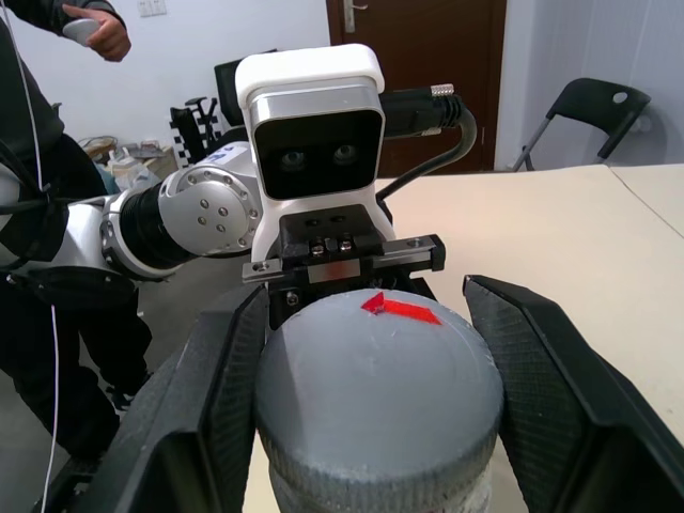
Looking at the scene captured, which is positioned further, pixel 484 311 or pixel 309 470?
pixel 484 311

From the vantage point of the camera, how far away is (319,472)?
0.212 feet

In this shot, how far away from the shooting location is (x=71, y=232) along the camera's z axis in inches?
11.56

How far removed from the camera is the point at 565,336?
2.72 inches

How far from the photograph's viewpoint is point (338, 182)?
0.518 ft

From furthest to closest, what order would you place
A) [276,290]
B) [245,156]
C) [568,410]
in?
[245,156], [276,290], [568,410]

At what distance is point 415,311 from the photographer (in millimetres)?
87

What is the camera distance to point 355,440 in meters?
0.07

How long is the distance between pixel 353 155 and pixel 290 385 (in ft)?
0.30

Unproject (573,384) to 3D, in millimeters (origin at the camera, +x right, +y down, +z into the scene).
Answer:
(35, 19, 61)

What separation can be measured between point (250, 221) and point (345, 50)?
135 mm

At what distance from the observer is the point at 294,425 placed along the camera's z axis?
0.232 feet

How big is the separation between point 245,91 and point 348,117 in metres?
0.03

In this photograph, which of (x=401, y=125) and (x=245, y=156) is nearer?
(x=401, y=125)

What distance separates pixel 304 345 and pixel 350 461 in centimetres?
2.4

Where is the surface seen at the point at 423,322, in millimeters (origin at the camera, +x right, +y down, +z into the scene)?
(18, 14, 85)

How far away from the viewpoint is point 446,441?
0.07 metres

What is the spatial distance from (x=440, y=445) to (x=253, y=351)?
0.129 feet

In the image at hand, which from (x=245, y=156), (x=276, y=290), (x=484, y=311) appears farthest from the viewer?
(x=245, y=156)

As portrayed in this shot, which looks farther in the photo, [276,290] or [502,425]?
[276,290]

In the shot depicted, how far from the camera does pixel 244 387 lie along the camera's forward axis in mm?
76

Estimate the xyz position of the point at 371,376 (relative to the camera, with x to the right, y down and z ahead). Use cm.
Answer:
(0.7, 2.3, 7.6)
